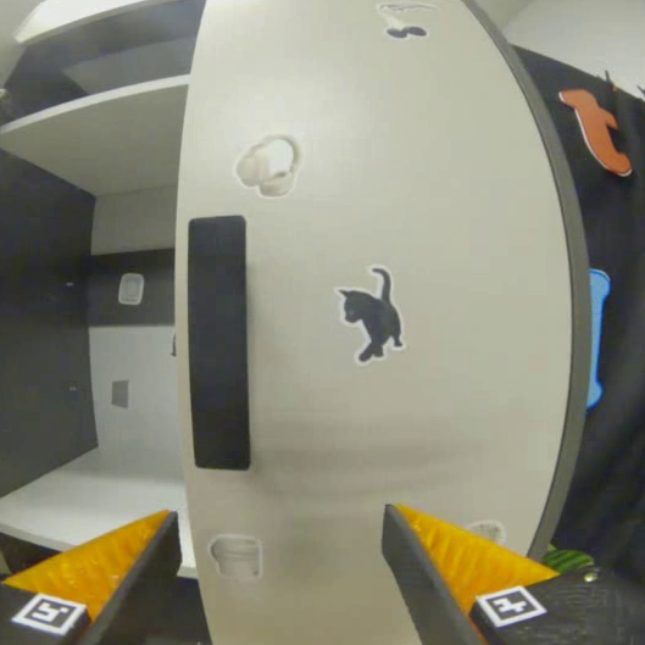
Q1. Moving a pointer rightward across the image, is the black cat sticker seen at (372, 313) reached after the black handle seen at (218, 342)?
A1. yes

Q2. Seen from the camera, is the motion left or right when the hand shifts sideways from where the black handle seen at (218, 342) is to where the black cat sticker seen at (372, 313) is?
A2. right

